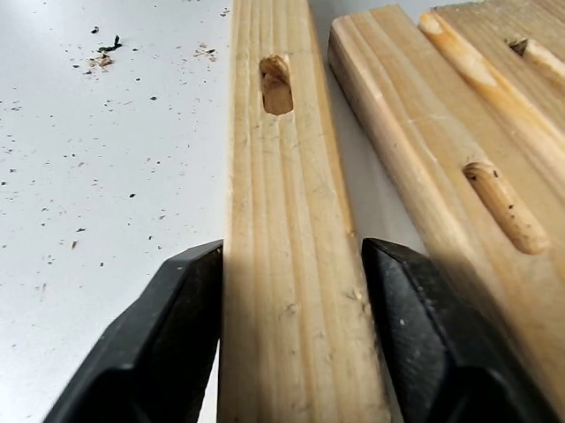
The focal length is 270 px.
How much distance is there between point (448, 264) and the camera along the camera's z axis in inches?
3.33

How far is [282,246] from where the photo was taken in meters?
0.079

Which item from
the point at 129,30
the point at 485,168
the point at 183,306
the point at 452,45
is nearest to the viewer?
the point at 183,306

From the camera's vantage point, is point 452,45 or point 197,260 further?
point 452,45

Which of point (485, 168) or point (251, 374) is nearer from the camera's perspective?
point (251, 374)

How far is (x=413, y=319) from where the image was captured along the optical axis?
0.201 ft

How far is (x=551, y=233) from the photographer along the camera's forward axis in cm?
7.5

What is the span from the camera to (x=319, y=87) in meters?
0.102

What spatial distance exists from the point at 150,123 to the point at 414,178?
115 mm

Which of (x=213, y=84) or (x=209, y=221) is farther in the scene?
(x=213, y=84)

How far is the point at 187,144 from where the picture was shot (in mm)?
118

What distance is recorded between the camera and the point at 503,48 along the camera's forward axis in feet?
0.354

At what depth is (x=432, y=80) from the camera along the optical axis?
0.104 meters

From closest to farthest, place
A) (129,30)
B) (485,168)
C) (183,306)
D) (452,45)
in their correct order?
1. (183,306)
2. (485,168)
3. (452,45)
4. (129,30)

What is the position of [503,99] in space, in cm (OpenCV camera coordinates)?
(8.0, -4.9, 10.1)

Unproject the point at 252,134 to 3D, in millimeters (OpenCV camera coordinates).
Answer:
(-14, -34, 97)

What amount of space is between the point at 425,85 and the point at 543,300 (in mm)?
83

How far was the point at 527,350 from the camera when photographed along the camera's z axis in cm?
6.4

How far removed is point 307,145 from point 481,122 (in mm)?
62

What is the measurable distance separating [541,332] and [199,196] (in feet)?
0.372

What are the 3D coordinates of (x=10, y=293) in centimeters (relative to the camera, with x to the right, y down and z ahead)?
(-9.5, 2.2, 8.9)

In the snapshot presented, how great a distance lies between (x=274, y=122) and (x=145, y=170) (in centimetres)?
5.9

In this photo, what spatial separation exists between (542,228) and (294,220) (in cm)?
7.1
